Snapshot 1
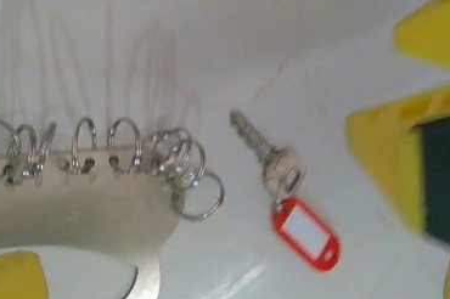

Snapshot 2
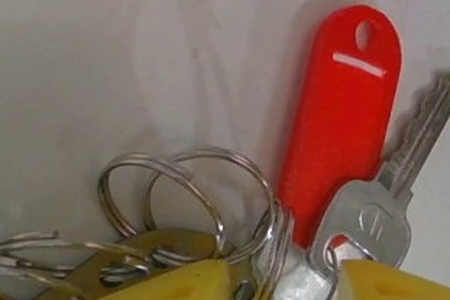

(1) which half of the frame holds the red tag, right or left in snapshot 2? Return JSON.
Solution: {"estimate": "right"}
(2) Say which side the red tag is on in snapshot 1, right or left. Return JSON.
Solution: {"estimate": "right"}
